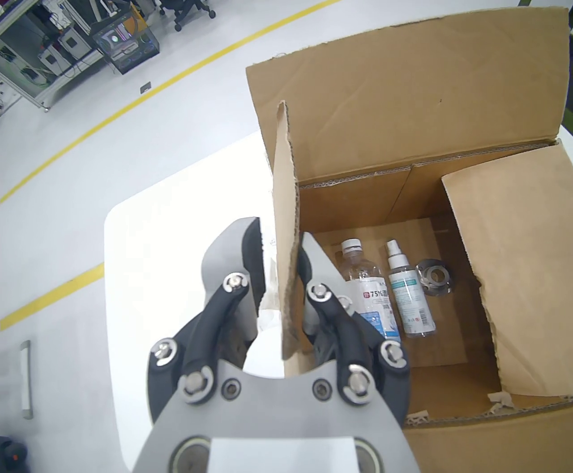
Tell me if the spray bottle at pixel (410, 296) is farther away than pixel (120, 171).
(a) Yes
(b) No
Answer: b
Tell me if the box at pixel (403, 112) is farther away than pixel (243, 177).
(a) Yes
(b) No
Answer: b
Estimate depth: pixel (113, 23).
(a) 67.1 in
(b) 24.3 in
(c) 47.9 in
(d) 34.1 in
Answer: a
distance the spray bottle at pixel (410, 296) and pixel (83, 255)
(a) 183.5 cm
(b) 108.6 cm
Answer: a
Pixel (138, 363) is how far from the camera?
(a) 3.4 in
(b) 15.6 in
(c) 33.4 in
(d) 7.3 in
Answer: b
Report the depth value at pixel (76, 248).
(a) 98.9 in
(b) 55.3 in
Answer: b
